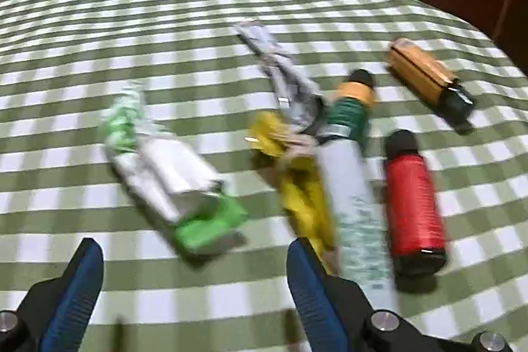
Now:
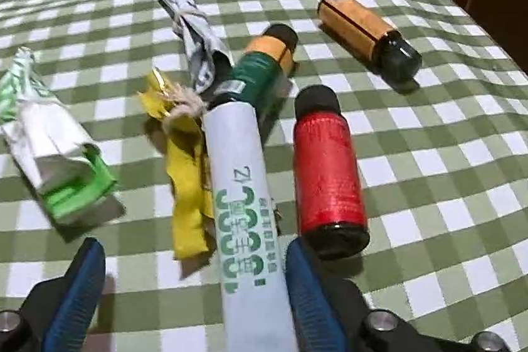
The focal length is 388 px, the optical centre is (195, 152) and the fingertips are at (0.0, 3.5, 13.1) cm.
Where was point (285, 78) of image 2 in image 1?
[370, 121]
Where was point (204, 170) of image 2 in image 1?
[321, 204]
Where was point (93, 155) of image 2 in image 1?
[221, 190]
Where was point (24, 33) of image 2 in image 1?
[105, 59]
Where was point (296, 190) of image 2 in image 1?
[389, 221]
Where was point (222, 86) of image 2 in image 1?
[328, 129]
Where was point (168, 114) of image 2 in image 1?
[285, 154]
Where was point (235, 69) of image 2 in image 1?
[333, 113]
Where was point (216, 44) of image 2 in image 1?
[314, 89]
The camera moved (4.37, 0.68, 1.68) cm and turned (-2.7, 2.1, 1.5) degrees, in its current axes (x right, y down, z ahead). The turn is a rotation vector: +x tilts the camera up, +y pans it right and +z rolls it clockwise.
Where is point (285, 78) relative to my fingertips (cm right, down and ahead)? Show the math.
Same point in image 1: (370, 121)
Lens distortion: too large to triangulate
Estimated depth ~ 17.6 cm
Right of the camera = (x - centre x) * depth / focal length = (285 - 195) * 17.6 / 388 = 4.1 cm
Down from the camera = (y - centre y) * depth / focal length = (78 - 152) * 17.6 / 388 = -3.4 cm
Offset = (right, down, depth) - fingertips = (4.1, -3.4, 17.6) - (0.0, 3.5, 13.1) = (4.1, -6.9, 4.5) cm
Is that point where the fingertips would close? no
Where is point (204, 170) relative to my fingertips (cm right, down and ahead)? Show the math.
Same point in image 1: (321, 204)
Lens distortion: small
Corrected for the turn = (321, 204) rotated by (2.7, -2.1, -1.5) degrees = (306, 182)
Disparity in x = 306 - 204 = 102 px
Pixels from centre = 306 - 195 = 111 px
Depth = (focal length * move right - pixels from centre * move ahead) / disparity = (388 * 4.37 - 111 * 1.68) / 102 = (1695.56 - 186.48) / 102 = 1509.08 / 102 = 14.8 cm
Right of the camera = (x - centre x) * depth / focal length = (204 - 195) * 14.8 / 388 = 0.3 cm
Down from the camera = (y - centre y) * depth / focal length = (170 - 152) * 14.8 / 388 = 0.7 cm
Offset = (right, down, depth) - fingertips = (0.3, 0.7, 14.8) - (0.0, 3.5, 13.1) = (0.3, -2.8, 1.7) cm
Is that point where the fingertips would close? no
